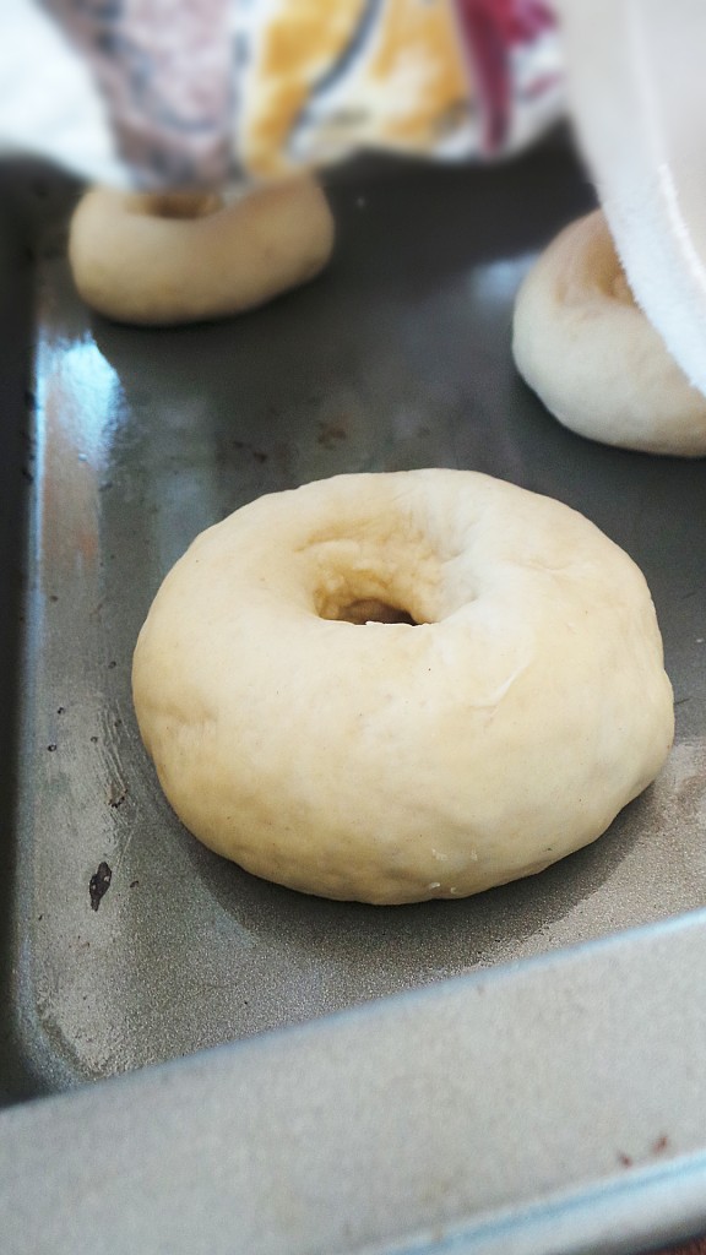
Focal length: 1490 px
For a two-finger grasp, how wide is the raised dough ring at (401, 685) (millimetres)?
Approx. 98 mm

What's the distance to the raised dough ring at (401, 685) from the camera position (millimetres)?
Approx. 268 mm

